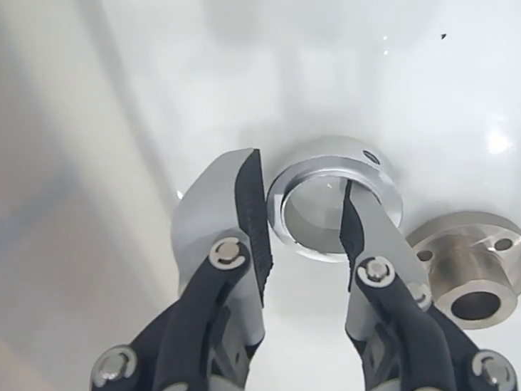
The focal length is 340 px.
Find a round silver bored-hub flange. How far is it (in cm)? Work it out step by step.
Position in the image: (477, 259)
Opposite edges: (456, 213), (503, 320)
Apparent span = sqrt((503 - 456)^2 + (320 - 213)^2) = 117 px
Real span ≈ 4.6 cm
Depth = focal length * real span / apparent span = 340 * 4.6 / 117 = 13.4 cm
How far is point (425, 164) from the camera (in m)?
0.12
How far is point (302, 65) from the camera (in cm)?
10.9
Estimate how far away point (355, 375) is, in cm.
20.5
